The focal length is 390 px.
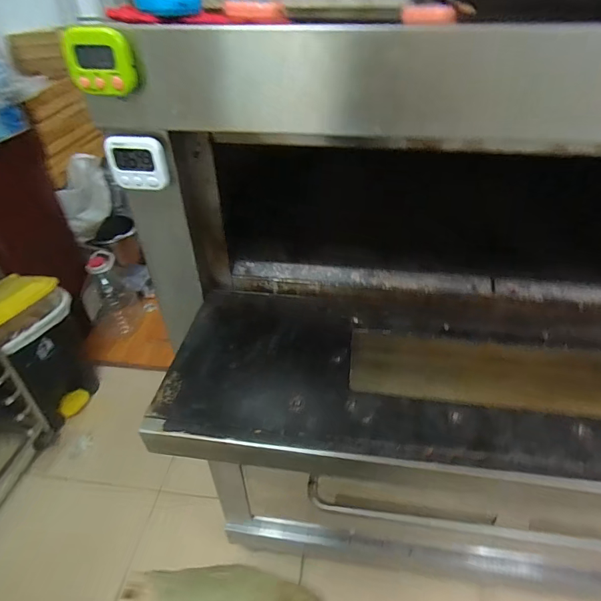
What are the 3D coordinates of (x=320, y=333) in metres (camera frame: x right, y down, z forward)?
(0.028, 0.047, 0.565)

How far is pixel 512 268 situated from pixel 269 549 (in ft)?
3.820

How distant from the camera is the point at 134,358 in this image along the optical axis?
7.127ft

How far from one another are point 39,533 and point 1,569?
0.149m

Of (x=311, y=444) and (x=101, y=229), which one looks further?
(x=101, y=229)

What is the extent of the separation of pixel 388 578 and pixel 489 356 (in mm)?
973

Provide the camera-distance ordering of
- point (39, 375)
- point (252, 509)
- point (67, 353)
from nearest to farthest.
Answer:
point (252, 509) < point (39, 375) < point (67, 353)

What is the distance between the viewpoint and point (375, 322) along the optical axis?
1.950ft

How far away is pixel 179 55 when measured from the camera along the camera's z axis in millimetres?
831

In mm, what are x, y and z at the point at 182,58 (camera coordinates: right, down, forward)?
(-250, -513, 835)

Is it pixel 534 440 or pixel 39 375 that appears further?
pixel 39 375

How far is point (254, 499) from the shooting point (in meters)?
1.095

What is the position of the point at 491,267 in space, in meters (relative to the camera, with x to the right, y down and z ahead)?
(0.359, -0.062, 0.739)

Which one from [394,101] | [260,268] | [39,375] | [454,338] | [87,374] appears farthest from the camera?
[87,374]

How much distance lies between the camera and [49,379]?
1634mm

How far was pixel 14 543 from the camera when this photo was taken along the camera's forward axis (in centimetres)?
153.8

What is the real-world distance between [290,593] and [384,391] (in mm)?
242

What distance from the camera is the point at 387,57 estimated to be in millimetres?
852

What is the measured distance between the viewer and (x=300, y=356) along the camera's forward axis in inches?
21.03

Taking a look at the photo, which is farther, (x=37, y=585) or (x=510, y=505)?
(x=37, y=585)

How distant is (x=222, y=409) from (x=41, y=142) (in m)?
1.980

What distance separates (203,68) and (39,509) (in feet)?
5.759

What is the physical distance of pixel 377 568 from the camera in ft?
3.826
